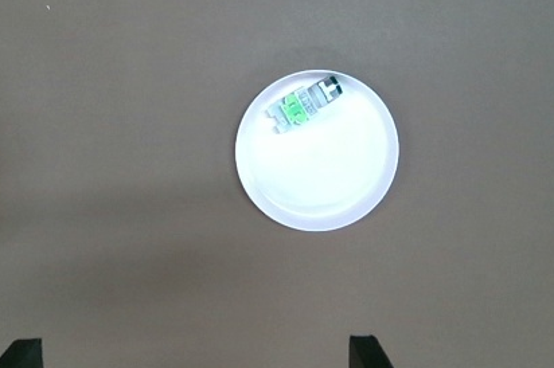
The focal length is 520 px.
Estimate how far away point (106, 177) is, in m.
0.623
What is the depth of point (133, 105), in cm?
61.3
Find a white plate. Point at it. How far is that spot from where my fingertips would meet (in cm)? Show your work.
Where the fingertips would meet: at (196, 347), depth: about 16.4 cm
White plate: at (315, 176), depth: about 60.8 cm
Ahead = object depth - fingertip depth = 60.8 - 16.4 = 44.4 cm
Right of the fingertips: about 11.0 cm
Down from the fingertips: about -3.8 cm
Total distance = sqrt(ahead^2 + right^2 + down^2) = sqrt(44.4^2 + 11.0^2 + (-3.8)^2) = 45.9 cm
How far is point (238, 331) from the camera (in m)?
0.635
